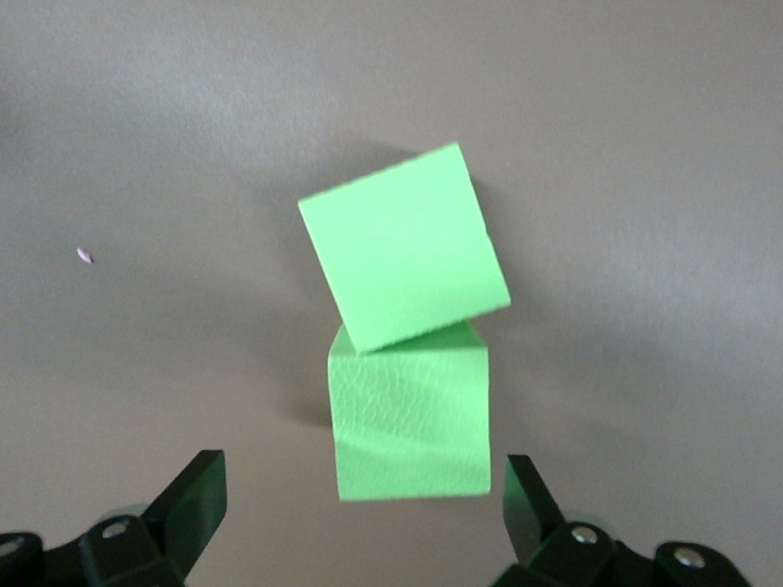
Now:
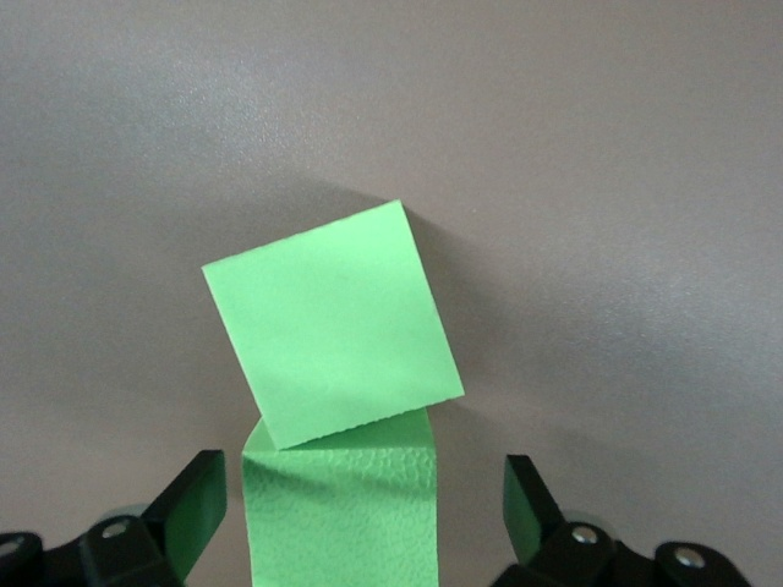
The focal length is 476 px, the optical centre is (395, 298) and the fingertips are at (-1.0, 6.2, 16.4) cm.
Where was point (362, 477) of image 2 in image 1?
[427, 375]
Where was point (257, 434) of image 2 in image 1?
[340, 341]
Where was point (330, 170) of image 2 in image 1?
[385, 132]
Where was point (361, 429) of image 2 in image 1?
[426, 338]
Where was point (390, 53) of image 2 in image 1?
[432, 31]
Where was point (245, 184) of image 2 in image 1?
[311, 146]
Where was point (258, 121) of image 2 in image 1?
[321, 91]
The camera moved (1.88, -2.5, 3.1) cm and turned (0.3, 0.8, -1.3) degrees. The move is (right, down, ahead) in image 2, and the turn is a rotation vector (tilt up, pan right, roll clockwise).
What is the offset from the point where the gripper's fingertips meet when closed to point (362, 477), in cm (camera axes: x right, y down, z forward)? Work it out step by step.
In image 1: (427, 375)
Lens distortion: small
With the camera's turn undone = (427, 375) rotated by (-0.3, -0.8, 1.3) degrees = (419, 378)
Disparity in y = 378 - 477 = -99 px
Pixels from centre = 378 - 298 = 80 px
Depth = (focal length * move down - pixels from centre * move ahead) / disparity = (476 * (-2.5) - 80 * 3.1) / (-99) = (-1190 - 248) / (-99) = -1438 / (-99) = 14.5 cm
Right of the camera = (x - centre x) * depth / focal length = (362 - 395) * 14.5 / 476 = -1.0 cm
Down from the camera = (y - centre y) * depth / focal length = (477 - 298) * 14.5 / 476 = 5.5 cm
Offset = (right, down, depth) - fingertips = (-1.0, 5.5, 14.5) - (-1.0, 6.2, 16.4) = (0.0, -0.7, -1.9) cm
If I closed now, would that point be between the fingertips? yes
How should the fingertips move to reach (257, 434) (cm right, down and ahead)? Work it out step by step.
In image 1: (340, 341)
Lens distortion: small
With the camera's turn undone = (340, 341) rotated by (-0.3, -0.8, 1.3) degrees = (332, 342)
Disparity in y = 342 - 434 = -92 px
Pixels from centre = 342 - 298 = 44 px
Depth = (focal length * move down - pixels from centre * move ahead) / disparity = (476 * (-2.5) - 44 * 3.1) / (-92) = (-1190 - 136.4) / (-92) = -1326.4 / (-92) = 14.4 cm
Right of the camera = (x - centre x) * depth / focal length = (257 - 395) * 14.4 / 476 = -4.2 cm
Down from the camera = (y - centre y) * depth / focal length = (434 - 298) * 14.4 / 476 = 4.1 cm
Offset = (right, down, depth) - fingertips = (-4.2, 4.1, 14.4) - (-1.0, 6.2, 16.4) = (-3.2, -2.1, -2.0) cm
If I closed now, would that point be between the fingertips? no
